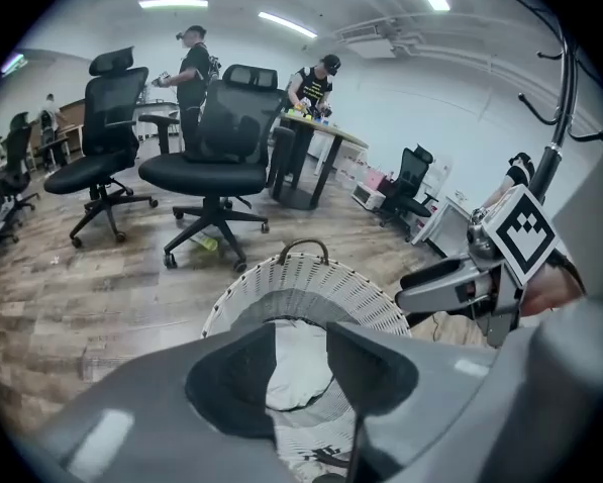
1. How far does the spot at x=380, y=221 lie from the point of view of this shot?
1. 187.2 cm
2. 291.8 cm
1. 187.2 cm
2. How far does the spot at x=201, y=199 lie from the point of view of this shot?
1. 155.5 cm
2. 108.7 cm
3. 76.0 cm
2. 108.7 cm
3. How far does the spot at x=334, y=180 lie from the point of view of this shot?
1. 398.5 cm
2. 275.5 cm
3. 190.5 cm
2. 275.5 cm
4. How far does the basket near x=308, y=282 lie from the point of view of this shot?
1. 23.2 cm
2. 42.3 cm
2. 42.3 cm
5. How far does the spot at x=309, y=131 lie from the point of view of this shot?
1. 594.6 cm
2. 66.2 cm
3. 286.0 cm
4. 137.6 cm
4. 137.6 cm
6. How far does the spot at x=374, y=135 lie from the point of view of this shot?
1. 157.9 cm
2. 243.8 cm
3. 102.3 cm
2. 243.8 cm
